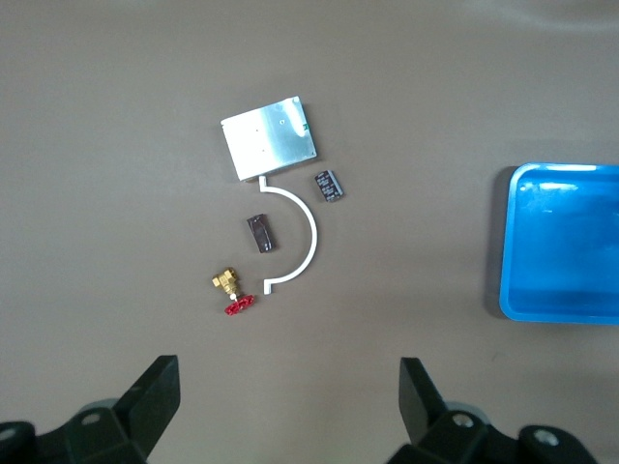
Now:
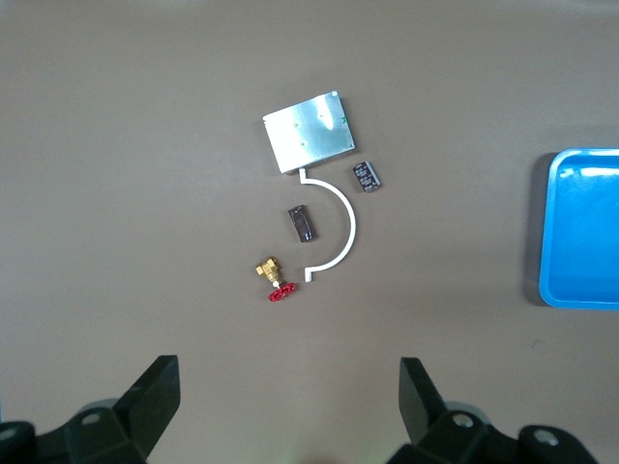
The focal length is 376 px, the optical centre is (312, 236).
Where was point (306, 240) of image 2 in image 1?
[265, 250]
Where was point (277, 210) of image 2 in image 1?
[235, 219]
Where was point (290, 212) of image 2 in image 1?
[249, 221]
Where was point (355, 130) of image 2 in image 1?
[317, 138]
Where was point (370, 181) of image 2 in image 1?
[333, 190]
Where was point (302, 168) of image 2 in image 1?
[262, 176]
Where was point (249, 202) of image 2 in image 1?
[205, 210]
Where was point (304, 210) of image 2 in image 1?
[263, 219]
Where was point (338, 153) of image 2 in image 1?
[300, 161]
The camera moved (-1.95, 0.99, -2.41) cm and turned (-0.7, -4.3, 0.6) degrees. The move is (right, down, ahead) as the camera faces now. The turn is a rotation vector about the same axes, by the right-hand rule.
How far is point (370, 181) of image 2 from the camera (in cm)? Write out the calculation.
Same point in image 1: (333, 190)
Lens distortion: small
With the camera's turn undone = (333, 190) rotated by (0.7, 4.3, -0.6) degrees = (361, 185)
Parallax in x = 361 - 370 = -9 px, too small to triangulate
Depth: about 63.7 cm
